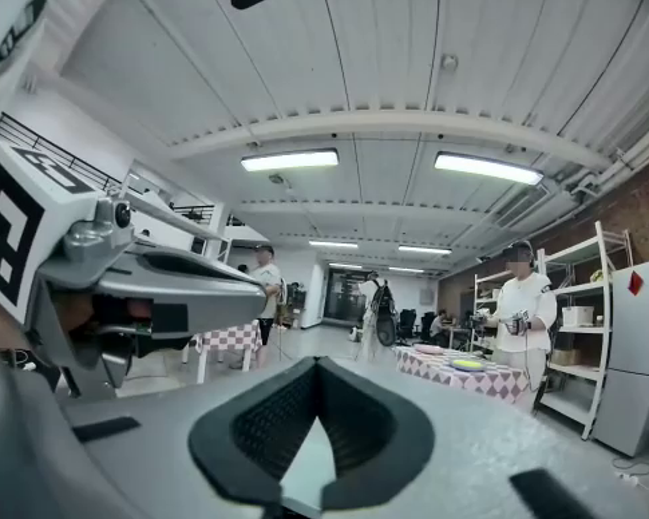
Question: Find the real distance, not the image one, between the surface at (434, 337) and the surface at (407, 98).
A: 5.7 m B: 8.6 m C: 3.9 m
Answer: A

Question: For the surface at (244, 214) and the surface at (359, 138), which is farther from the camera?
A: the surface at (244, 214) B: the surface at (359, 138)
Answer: A

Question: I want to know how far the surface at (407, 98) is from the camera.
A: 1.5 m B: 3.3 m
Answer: A

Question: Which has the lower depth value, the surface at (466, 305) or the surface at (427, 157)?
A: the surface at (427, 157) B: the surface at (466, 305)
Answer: A

